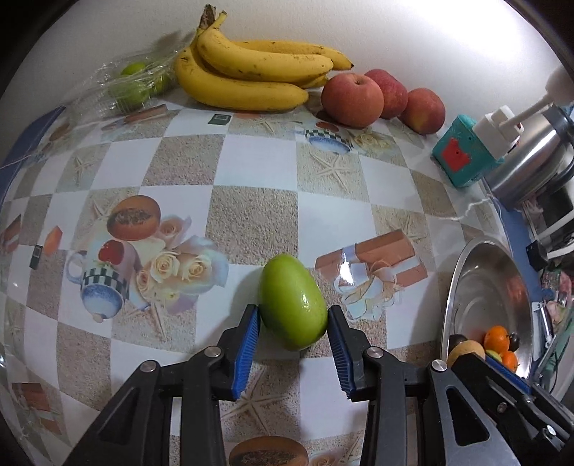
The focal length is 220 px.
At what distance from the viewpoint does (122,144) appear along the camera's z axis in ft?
0.523

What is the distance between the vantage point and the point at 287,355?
5.10 inches

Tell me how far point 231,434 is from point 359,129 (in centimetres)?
32.0

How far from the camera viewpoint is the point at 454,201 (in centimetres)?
22.1

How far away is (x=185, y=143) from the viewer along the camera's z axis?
17.1 centimetres

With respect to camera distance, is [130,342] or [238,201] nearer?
[130,342]

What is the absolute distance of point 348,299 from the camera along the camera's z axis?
15.0cm

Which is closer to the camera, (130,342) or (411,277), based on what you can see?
(130,342)

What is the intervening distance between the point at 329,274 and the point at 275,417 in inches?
4.17

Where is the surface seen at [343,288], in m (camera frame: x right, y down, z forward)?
(0.037, 0.026, 0.152)

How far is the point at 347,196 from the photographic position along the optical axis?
18.1cm

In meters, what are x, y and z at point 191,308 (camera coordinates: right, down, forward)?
(-0.063, 0.036, 0.129)

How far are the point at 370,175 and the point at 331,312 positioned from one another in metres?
0.148

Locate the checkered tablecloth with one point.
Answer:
(251, 171)

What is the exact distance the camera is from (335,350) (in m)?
0.095

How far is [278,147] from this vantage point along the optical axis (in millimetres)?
186

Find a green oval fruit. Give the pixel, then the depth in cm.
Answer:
[291, 300], 10.8 cm

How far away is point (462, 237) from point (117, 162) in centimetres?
38.0
